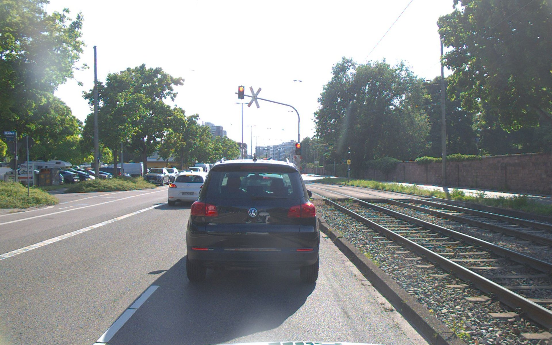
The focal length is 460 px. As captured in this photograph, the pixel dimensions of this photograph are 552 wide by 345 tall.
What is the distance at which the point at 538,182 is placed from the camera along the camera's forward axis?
24382 millimetres

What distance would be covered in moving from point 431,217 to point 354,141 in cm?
5305

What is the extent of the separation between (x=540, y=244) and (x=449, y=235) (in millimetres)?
1984

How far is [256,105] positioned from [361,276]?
22848 mm

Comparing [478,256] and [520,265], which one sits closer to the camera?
[520,265]

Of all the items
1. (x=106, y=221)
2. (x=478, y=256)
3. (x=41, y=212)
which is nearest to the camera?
(x=478, y=256)

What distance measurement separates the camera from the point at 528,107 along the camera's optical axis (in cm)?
2371

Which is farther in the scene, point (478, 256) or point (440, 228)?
point (440, 228)

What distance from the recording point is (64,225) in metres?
12.4

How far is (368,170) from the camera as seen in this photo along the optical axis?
65892 millimetres

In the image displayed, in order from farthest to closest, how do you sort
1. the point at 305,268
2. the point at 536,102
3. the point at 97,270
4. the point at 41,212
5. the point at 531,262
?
the point at 536,102 → the point at 41,212 → the point at 531,262 → the point at 97,270 → the point at 305,268

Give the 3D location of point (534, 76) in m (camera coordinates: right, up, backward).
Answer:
(11.73, 4.12, -21.41)

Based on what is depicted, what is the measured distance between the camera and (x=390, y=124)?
6555 centimetres

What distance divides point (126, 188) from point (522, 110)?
92.1ft

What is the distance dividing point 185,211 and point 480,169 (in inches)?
875

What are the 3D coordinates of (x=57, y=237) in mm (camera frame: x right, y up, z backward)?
(-4780, -1385, -9925)

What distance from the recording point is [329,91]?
6975 centimetres

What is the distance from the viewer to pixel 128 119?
40413 mm

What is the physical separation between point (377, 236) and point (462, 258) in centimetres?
283

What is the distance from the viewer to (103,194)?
2946 cm

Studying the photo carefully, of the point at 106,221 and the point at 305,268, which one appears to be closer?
the point at 305,268

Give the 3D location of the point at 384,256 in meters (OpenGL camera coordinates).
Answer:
(1.86, -1.48, -8.27)

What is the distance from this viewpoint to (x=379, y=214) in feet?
55.0
